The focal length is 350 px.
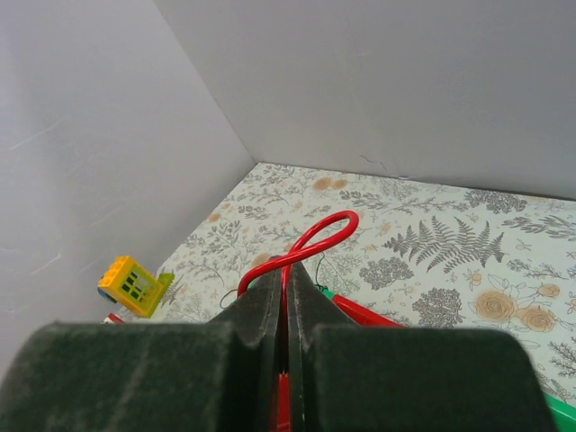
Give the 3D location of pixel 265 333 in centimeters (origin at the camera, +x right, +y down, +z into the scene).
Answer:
(-0.4, 2.3, 7.1)

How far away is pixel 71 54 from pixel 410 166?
2.002 ft

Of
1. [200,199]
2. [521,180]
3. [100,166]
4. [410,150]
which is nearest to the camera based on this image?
[521,180]

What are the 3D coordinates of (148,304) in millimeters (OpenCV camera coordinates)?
(-258, 156, 648)

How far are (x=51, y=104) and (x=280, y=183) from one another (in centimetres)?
44.3

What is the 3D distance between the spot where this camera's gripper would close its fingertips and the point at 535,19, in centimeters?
37.0

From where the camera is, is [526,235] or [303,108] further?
[303,108]

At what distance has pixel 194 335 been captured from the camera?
1.31 inches

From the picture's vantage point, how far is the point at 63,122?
0.623 m

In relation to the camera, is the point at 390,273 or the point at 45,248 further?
the point at 45,248

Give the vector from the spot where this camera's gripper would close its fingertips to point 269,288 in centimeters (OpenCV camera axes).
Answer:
(-0.4, 0.1, -4.5)

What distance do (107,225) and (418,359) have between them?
0.783m

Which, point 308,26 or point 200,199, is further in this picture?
point 200,199

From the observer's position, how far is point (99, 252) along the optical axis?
0.718 metres

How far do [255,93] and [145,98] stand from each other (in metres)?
0.221

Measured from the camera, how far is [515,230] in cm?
45.0

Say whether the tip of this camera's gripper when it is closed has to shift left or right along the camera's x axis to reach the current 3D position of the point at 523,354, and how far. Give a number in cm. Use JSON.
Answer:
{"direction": "right", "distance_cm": 2.3}

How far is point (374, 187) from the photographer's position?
628mm

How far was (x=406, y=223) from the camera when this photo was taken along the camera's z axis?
0.538 metres

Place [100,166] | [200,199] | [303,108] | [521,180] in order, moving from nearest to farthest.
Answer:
[521,180] < [303,108] < [100,166] < [200,199]

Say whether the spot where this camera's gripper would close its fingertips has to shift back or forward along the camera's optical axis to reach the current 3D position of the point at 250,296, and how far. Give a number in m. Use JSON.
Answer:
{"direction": "back", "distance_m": 0.051}

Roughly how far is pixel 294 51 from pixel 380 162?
9.08 inches

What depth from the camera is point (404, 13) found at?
0.402m

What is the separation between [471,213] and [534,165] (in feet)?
0.318

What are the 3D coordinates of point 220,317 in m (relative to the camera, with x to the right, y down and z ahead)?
(-0.016, 0.023, 0.084)

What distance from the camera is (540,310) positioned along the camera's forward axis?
37.3 cm

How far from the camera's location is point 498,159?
0.472 m
